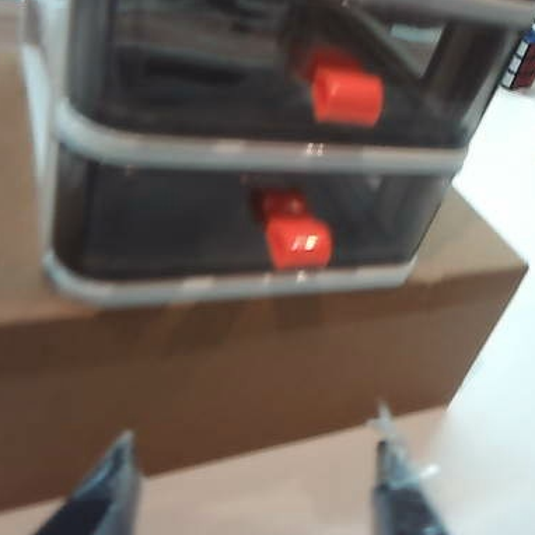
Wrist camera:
Q: Determine if the end effector, advanced 5 centimetres along its pointing direction, would still be short of the red-orange handle. Write 1 for yes and 0 for no.
A: 1
